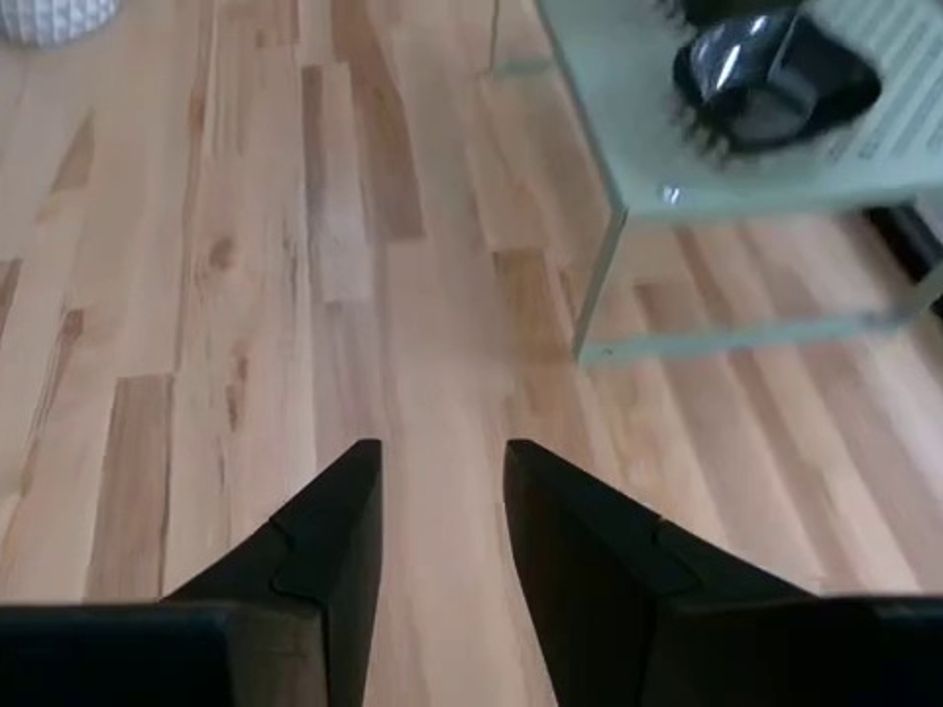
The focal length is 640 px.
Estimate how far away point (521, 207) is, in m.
0.480
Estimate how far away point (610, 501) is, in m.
0.079
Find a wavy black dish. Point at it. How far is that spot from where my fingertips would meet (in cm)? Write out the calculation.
Where the fingertips would meet: pixel (454, 462), depth ≈ 10.9 cm
Wavy black dish: pixel (775, 85), depth ≈ 29.9 cm
Ahead = object depth - fingertip depth = 29.9 - 10.9 = 19.0 cm
Right of the fingertips ≈ 17.0 cm
Down from the fingertips ≈ -14.6 cm
Straight-line distance = sqrt(ahead^2 + right^2 + down^2) = sqrt(19.0^2 + 17.0^2 + (-14.6)^2) = 29.4 cm
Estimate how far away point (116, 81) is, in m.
0.590
